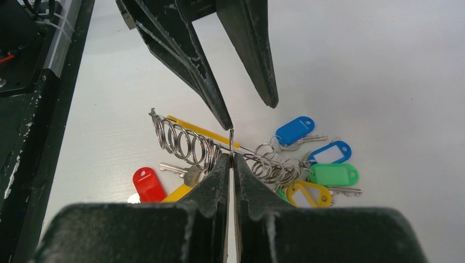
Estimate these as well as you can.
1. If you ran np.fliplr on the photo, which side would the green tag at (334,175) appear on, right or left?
left
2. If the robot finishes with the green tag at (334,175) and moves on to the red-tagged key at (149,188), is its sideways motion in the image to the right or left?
left
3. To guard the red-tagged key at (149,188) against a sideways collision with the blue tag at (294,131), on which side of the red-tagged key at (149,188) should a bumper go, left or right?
right
